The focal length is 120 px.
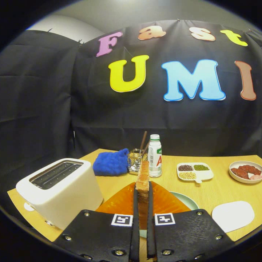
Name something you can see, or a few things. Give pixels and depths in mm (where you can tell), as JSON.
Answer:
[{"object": "orange plate", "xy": [162, 202], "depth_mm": 85}, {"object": "upright bread slice", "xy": [142, 178], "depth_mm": 133}, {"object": "divided dish", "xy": [207, 175], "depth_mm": 391}, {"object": "bowl", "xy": [247, 179]}]

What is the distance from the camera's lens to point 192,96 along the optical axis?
0.57 meters

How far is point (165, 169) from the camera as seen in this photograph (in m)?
0.52

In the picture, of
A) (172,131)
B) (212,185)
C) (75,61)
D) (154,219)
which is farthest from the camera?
(75,61)

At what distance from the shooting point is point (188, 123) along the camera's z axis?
2.001 ft

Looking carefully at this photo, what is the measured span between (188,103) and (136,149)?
40.5cm

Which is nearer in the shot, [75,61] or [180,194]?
[180,194]

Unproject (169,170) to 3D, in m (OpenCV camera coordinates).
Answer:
(0.176, 0.215, 0.511)

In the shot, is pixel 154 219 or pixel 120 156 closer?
pixel 154 219

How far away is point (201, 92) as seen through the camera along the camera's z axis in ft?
1.77

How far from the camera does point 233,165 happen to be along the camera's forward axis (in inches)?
15.70

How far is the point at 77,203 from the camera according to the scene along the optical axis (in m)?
0.19

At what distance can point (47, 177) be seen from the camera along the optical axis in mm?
196

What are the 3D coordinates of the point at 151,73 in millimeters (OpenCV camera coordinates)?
(117, -415, 666)

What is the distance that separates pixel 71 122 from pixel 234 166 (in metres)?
1.28

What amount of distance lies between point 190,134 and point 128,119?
0.40 metres

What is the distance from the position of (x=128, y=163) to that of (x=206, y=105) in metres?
0.54

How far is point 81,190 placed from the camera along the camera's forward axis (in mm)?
216
